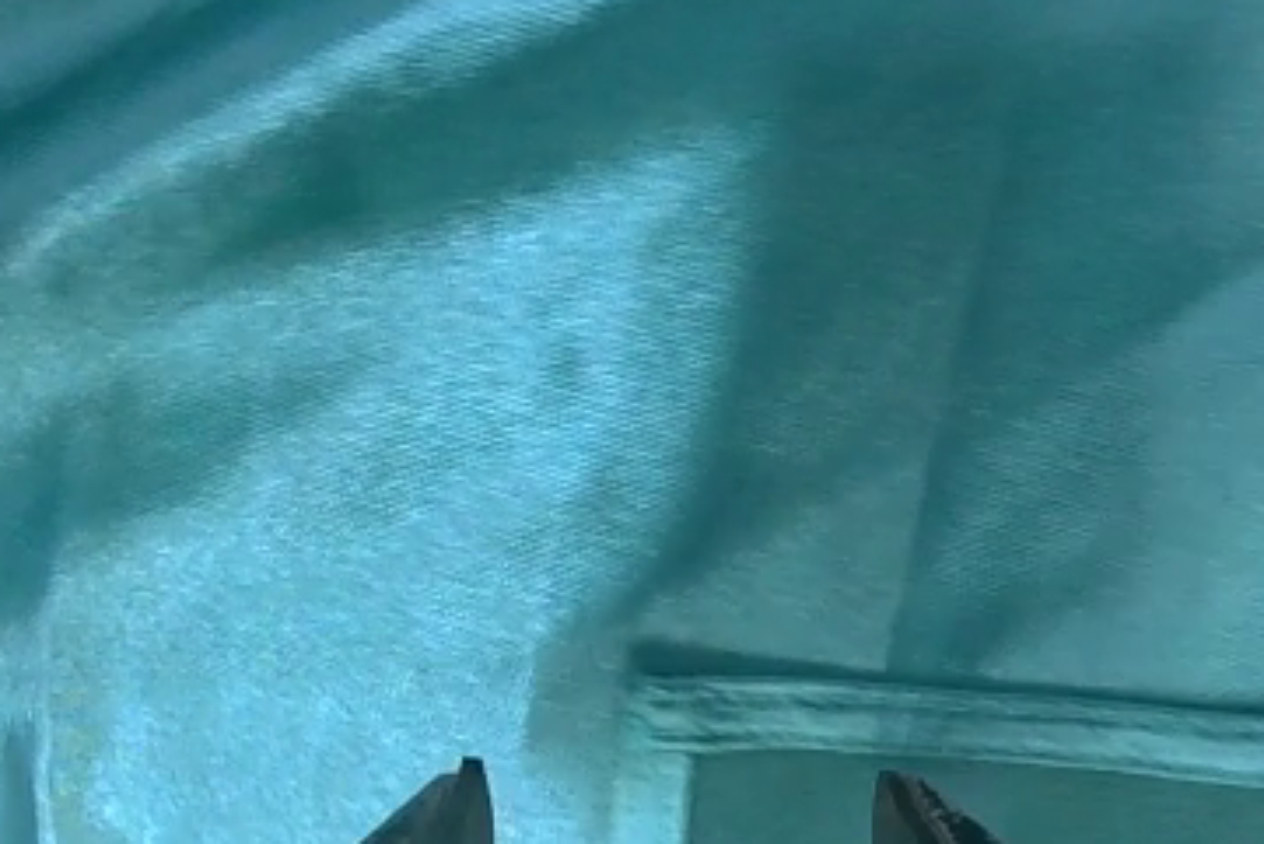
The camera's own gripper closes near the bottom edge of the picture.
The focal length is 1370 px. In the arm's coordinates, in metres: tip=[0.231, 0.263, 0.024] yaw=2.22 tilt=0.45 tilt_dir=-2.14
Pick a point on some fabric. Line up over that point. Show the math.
Fabric: at (264, 281)
Spot straight below the gripper: (698, 745)
Gap right in the image ≈ -0.045 m
Gap up in the image ≈ 0.053 m
Image right, in the arm's axes = (cos(yaw), sin(yaw)) = (cos(2.22), sin(2.22)) = (-0.605, 0.797)
Image up, in the arm's axes = (-sin(yaw), cos(yaw)) = (-0.797, -0.605)
Move = gap right × image right + gap up × image up = -0.045 × (-0.605, 0.797) + 0.053 × (-0.797, -0.605) = (-0.015, -0.068) m
Goal = tip + move = (0.231, 0.263) + (-0.015, -0.068) = (0.216, 0.195) m
Length of the move = √((-0.015)² + (-0.068)²) = 0.070 m
Already lined up (within 0.02 m)? 0.070 ≥ 0.02, so no
